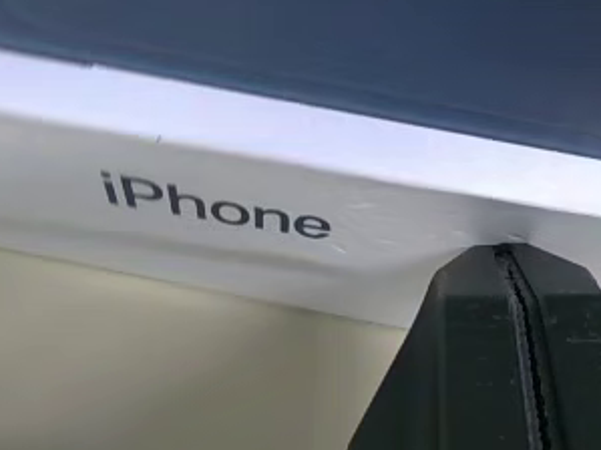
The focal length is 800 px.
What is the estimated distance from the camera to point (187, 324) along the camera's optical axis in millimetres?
126

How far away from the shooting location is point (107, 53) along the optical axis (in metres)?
0.094

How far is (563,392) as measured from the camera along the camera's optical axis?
0.206 ft

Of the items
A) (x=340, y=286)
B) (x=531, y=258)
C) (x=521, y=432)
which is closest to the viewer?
(x=521, y=432)

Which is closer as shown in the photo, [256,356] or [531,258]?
[531,258]

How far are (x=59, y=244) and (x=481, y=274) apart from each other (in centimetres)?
6.7

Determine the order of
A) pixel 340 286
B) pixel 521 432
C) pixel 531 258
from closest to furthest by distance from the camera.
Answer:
pixel 521 432 → pixel 531 258 → pixel 340 286

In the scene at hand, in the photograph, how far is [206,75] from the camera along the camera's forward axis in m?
0.092

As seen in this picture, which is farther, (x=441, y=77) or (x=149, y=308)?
(x=149, y=308)

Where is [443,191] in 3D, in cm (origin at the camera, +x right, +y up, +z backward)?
(1.6, 0.4, -8.6)

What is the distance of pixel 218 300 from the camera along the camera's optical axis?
12.8 cm

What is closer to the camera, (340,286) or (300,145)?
(300,145)

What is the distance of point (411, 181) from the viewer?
8.6 cm

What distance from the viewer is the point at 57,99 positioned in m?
0.091

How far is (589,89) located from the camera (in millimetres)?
95

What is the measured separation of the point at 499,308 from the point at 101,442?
65 mm

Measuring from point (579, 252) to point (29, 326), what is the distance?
0.265ft

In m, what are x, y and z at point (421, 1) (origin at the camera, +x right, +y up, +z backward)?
(0.016, 0.029, -0.101)

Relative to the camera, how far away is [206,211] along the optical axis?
10.0 centimetres

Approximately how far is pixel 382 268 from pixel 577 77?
0.116ft

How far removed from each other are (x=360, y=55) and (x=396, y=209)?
0.020 m

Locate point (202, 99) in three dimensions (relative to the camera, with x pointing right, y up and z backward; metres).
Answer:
(-0.011, 0.014, -0.090)
